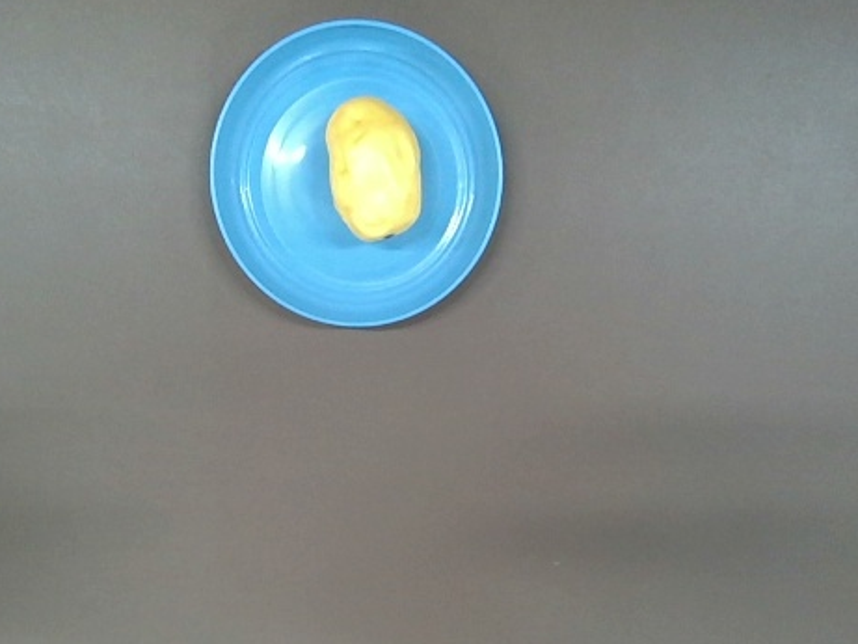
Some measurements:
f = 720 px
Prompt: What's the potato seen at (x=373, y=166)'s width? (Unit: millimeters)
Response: The real width of the potato seen at (x=373, y=166) is roughly 59 mm.

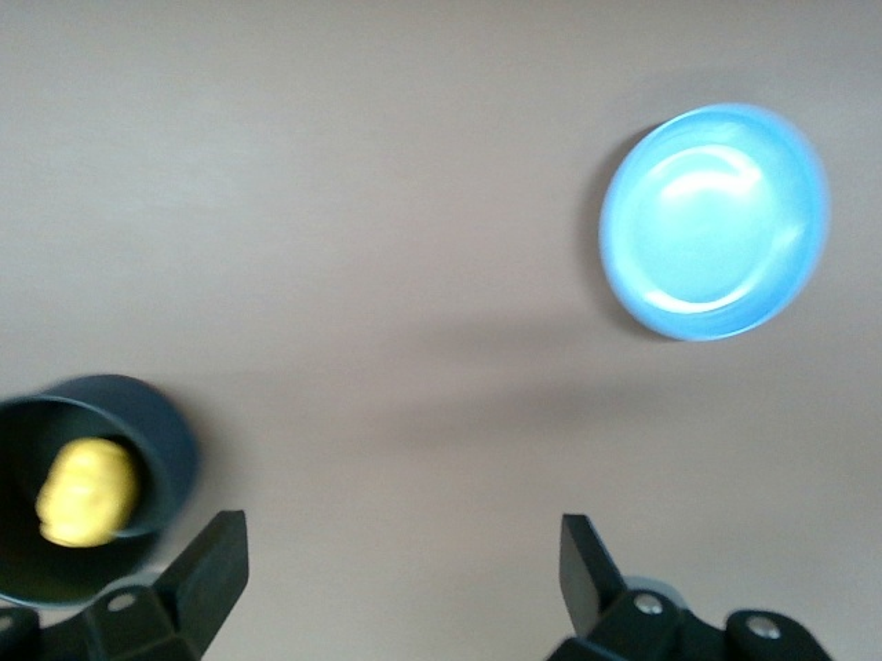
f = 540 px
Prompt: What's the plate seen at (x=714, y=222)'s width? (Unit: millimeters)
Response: The real width of the plate seen at (x=714, y=222) is roughly 207 mm.

